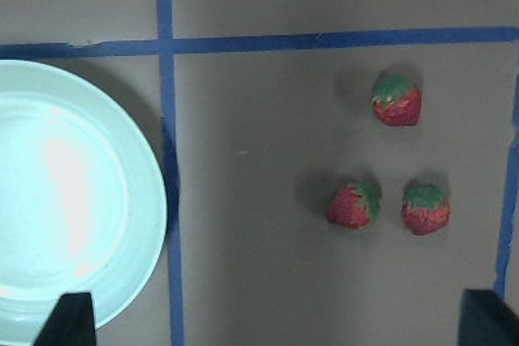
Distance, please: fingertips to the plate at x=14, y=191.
30.0 cm
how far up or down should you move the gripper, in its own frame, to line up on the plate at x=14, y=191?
down: 3.3 cm
